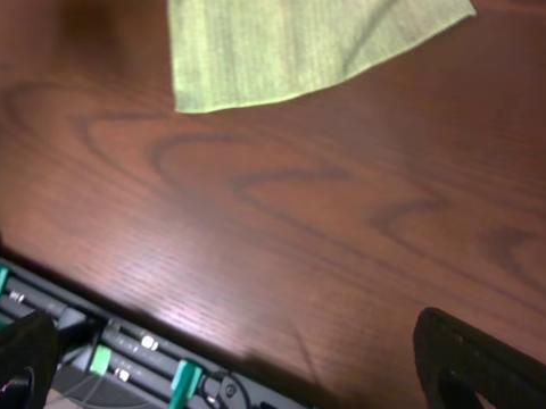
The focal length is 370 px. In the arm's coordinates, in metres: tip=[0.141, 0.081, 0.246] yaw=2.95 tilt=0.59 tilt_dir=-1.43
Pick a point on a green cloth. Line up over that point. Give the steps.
Green cloth: pixel (264, 50)
Spot straight below the gripper: (290, 273)
Offset right in the picture ≈ -0.022 m
Offset up in the picture ≈ 0.222 m
Picture right, in the arm's axes = (cos(yaw), sin(yaw)) = (cos(2.95), sin(2.95)) = (-0.982, 0.190)
Picture up, in the arm's axes = (-sin(yaw), cos(yaw)) = (-0.190, -0.982)
Move = offset right * picture right + offset up * picture up = -0.022 * (-0.982, 0.190) + 0.222 * (-0.190, -0.982) = (-0.021, -0.222) m
Target = tip + move = (0.141, 0.081) + (-0.021, -0.222) = (0.120, -0.141) m
Length of the move = sqrt((-0.021)^2 + (-0.222)^2) = 0.223 m
Lined up before moving (within 0.02 m)? 0.223 >= 0.02, so no
